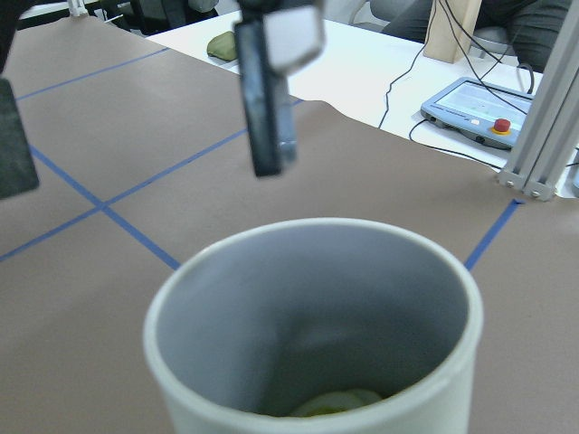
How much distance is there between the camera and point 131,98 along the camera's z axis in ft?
2.546

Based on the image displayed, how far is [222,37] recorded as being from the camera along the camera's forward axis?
1206 millimetres

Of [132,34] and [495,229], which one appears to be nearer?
[495,229]

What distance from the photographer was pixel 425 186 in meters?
0.565

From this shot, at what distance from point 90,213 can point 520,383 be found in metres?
0.506

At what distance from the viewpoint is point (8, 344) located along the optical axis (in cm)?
38.9

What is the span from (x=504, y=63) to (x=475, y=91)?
0.312 m

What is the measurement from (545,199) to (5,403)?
0.617 metres

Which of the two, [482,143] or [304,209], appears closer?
[304,209]

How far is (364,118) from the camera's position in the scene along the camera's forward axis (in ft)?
3.029

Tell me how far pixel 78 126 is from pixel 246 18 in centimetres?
59.1

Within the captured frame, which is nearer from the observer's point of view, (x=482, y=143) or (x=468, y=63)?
(x=482, y=143)

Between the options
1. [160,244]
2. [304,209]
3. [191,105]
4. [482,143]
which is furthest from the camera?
[482,143]

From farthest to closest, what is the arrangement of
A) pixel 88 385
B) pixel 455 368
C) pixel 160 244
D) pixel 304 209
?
pixel 304 209, pixel 160 244, pixel 88 385, pixel 455 368

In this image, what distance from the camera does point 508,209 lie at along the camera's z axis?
528 millimetres

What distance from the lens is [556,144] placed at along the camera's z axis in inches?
19.25

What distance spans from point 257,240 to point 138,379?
0.252 meters

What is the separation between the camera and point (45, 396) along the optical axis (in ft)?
1.154

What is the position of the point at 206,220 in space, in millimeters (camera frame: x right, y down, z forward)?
(-104, 6, 519)

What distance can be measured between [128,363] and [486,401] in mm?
310

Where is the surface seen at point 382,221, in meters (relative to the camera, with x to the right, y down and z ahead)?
(0.112, 0.008, 0.513)

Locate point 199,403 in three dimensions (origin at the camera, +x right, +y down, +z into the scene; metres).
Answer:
(-0.028, 0.058, 0.129)

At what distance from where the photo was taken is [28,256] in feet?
1.558
